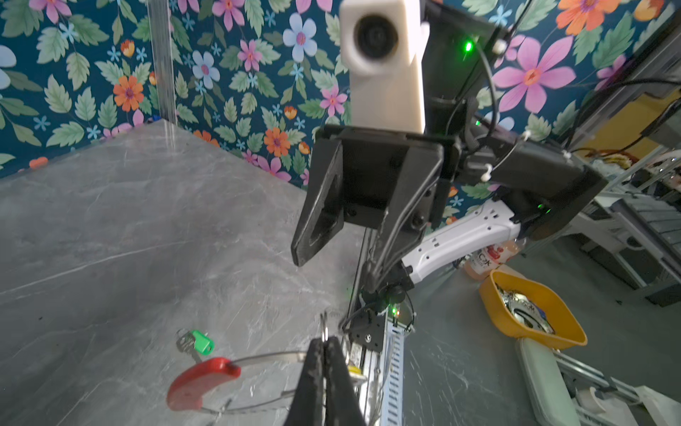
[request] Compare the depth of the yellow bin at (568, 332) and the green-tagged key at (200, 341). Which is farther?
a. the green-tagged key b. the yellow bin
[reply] b.
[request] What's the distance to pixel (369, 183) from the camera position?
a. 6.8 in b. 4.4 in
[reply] a.
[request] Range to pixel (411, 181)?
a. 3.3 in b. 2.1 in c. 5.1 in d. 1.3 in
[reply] c.
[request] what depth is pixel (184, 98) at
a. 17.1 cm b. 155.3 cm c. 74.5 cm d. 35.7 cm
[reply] c.
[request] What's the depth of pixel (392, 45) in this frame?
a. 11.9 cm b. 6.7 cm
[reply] a.
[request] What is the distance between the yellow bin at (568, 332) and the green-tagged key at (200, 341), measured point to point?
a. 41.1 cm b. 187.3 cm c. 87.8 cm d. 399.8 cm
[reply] c.
